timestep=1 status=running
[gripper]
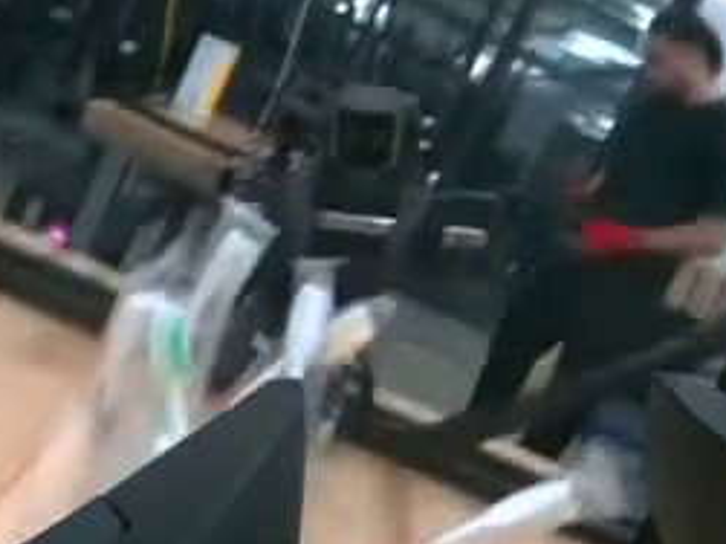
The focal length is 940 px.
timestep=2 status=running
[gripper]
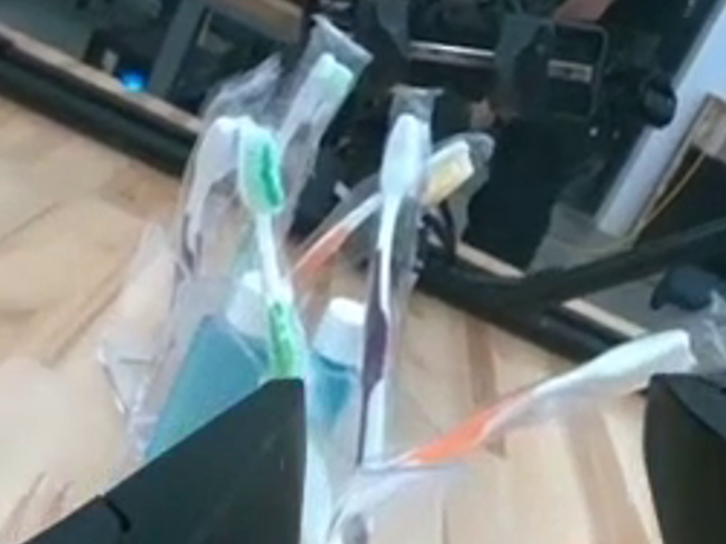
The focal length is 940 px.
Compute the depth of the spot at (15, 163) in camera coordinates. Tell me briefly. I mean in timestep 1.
Around 4393 mm.
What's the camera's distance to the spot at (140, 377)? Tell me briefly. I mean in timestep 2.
Somewhere near 458 mm.
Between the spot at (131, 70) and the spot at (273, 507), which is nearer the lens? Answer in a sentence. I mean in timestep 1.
The spot at (273, 507) is in front.
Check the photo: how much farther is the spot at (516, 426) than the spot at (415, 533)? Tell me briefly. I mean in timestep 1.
Around 113 mm, I think.
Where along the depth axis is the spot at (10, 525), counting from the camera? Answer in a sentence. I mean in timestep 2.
It's 341 mm away.
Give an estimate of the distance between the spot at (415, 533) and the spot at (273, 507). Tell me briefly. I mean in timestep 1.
Around 602 mm, point to point.
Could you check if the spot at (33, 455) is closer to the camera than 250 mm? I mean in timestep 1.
No
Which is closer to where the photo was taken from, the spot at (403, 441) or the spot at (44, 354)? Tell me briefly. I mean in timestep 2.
The spot at (44, 354), by the look of it.
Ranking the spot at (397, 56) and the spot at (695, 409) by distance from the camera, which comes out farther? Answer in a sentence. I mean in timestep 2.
The spot at (397, 56) is further away.
